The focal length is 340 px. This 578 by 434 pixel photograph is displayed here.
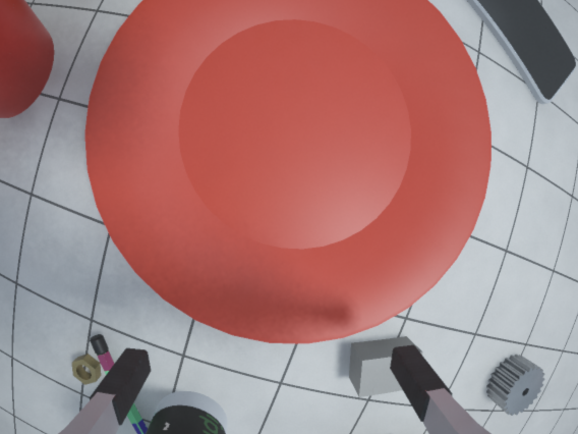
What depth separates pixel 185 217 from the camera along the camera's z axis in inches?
6.29

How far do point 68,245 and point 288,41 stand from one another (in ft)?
0.54

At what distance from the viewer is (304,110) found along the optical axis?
0.544 feet

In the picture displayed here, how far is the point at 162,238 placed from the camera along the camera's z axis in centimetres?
15.5

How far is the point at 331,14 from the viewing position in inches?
6.33

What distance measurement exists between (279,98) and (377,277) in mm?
103

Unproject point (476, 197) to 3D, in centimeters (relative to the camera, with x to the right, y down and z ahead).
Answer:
(10.2, -1.0, 16.5)

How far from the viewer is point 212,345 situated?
17.4cm

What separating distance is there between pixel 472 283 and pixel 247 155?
155 millimetres

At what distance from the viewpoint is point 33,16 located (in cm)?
12.0

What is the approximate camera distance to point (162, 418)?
14.9 centimetres

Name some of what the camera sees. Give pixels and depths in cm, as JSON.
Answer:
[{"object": "nut", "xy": [82, 372], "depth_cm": 16.5}, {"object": "gear", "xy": [515, 384], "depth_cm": 17.3}, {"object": "phone", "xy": [506, 10], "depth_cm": 17.0}, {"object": "pencil", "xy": [107, 363], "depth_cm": 16.1}, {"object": "plate", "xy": [288, 143], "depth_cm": 16.6}, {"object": "block", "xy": [374, 366], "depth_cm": 16.1}]

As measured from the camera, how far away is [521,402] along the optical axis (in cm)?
17.6

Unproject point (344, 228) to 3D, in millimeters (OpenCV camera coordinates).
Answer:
(28, 6, 172)

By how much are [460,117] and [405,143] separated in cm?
3.6
